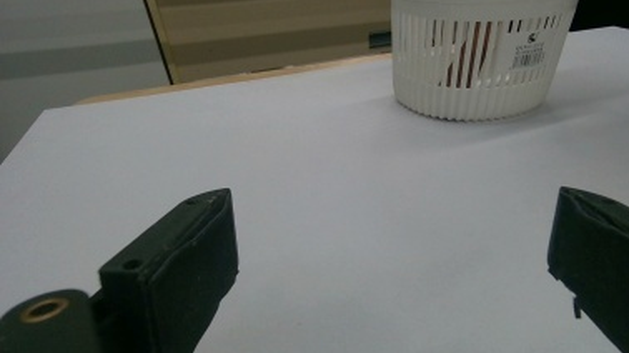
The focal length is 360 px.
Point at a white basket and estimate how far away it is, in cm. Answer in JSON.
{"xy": [478, 39], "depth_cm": 26.6}
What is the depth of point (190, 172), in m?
0.258
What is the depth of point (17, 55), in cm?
107.5
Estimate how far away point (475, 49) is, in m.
0.271
